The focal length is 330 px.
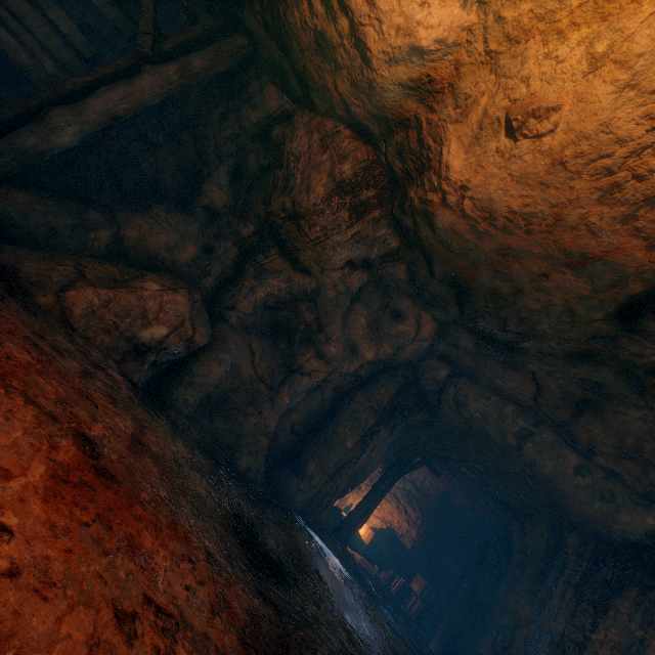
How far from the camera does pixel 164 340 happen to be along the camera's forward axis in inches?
164

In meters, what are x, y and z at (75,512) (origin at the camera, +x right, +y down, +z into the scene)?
(-1.14, 0.83, 1.48)

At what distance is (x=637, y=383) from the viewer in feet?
16.2

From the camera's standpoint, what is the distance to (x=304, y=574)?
13.1 feet

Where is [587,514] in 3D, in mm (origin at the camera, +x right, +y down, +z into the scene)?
(5514, 3954, 6934)

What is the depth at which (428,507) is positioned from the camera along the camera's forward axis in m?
15.1

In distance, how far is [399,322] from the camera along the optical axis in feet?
24.4

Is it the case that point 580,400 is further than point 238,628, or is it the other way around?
point 580,400

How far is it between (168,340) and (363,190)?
149 inches

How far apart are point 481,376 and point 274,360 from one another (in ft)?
16.1

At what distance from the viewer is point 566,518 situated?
25.4 ft

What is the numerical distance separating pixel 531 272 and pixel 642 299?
3.75ft

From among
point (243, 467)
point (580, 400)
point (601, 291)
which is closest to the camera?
point (601, 291)

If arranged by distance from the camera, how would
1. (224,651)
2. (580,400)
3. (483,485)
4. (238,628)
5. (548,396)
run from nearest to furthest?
(224,651), (238,628), (580,400), (548,396), (483,485)

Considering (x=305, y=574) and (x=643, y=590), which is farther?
(x=643, y=590)

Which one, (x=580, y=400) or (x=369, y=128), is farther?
(x=580, y=400)

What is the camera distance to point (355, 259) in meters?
6.38

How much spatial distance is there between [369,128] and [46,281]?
4.59 m

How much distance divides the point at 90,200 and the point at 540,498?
11.6 m

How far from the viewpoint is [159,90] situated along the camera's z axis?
181 inches

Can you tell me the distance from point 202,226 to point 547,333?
20.3 feet

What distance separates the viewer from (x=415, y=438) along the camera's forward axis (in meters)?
11.0

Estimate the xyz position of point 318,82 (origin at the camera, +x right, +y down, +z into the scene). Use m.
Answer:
(-0.12, -3.49, 4.67)
